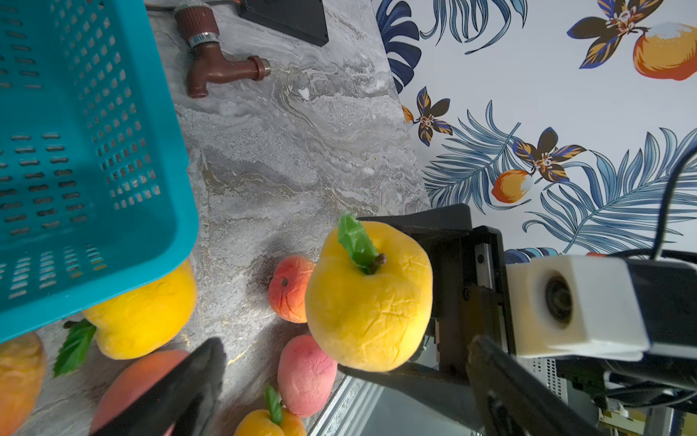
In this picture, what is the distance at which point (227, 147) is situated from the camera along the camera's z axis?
11.69 inches

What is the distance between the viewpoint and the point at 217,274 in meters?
0.283

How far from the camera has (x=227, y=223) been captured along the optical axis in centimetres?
29.3

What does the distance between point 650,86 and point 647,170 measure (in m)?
0.136

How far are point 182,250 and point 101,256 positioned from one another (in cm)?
5.3

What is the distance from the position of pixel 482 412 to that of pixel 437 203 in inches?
27.00

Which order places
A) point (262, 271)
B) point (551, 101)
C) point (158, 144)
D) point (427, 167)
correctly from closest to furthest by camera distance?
point (158, 144) → point (262, 271) → point (551, 101) → point (427, 167)

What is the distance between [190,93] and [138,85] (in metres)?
0.117

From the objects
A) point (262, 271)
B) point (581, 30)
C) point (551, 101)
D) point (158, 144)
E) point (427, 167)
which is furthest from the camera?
point (427, 167)

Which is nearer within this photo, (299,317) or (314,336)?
(314,336)

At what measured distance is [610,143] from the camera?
1.535ft

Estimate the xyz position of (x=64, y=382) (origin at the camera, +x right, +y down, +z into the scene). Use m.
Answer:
(-0.217, 0.117, 0.201)

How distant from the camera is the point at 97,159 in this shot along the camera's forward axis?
8.23 inches

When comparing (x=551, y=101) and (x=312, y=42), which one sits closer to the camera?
(x=312, y=42)

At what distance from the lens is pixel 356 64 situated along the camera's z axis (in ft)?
1.577

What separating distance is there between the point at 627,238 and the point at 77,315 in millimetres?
829

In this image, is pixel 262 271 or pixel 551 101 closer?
pixel 262 271

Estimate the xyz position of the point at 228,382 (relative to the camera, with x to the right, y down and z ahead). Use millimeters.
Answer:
(-131, 168, 287)

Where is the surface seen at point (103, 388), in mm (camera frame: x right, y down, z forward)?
(-201, 130, 215)

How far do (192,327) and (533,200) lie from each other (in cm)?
68.1

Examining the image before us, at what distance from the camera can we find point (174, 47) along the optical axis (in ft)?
0.854

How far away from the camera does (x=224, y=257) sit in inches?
11.37

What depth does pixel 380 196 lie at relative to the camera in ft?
1.689
